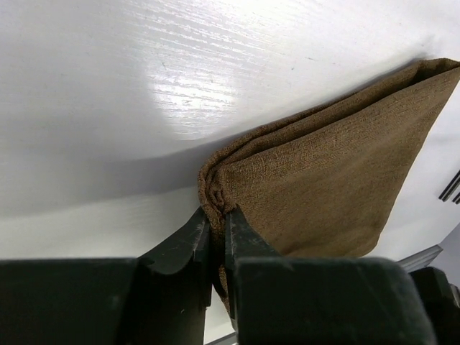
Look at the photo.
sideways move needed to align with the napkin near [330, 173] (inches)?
right: 3.1 inches
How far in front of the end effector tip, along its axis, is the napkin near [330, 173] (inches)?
1.9 inches
